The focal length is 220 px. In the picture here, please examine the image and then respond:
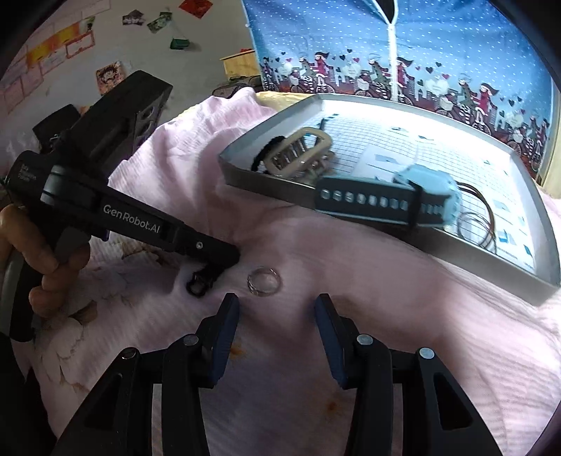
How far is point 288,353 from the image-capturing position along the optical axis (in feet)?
0.33

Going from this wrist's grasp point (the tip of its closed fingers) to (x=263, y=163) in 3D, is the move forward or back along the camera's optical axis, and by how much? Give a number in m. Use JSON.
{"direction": "forward", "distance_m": 0.043}

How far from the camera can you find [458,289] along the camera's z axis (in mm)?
96

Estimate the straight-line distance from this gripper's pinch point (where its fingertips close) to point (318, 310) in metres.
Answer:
0.03

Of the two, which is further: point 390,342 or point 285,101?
point 285,101

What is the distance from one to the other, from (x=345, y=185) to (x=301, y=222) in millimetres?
64

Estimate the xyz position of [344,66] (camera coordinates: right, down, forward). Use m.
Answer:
(0.293, -0.775, 0.669)

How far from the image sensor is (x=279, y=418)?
0.243 feet

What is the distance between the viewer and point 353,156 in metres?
0.21

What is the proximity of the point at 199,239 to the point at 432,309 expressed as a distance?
142mm

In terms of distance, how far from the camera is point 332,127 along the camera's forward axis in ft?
0.88

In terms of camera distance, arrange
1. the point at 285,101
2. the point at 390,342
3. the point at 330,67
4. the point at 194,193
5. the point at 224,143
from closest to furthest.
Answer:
the point at 390,342 → the point at 194,193 → the point at 224,143 → the point at 285,101 → the point at 330,67

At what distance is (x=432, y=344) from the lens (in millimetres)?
84

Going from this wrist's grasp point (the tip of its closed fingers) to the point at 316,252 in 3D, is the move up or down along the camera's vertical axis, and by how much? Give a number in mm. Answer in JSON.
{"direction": "up", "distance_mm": 31}

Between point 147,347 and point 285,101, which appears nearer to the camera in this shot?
point 147,347

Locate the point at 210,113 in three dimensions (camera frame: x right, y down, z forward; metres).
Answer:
(-0.129, -0.251, 0.346)

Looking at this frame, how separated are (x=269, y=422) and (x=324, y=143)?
0.632 feet

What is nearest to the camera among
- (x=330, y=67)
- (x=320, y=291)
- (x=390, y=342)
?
(x=390, y=342)

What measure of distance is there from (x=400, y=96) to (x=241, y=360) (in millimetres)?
992

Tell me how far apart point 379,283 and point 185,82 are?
2.40 meters

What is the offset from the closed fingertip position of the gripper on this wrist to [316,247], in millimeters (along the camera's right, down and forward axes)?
(25, -35, 11)

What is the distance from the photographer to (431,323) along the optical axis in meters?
0.09

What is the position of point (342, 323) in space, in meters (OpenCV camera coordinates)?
(0.028, 0.034, 0.086)

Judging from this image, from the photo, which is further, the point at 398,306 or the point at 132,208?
the point at 398,306

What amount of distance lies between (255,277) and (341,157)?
0.535ft

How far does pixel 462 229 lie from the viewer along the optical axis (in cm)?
12.8

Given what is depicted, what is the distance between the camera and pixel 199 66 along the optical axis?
1560 millimetres
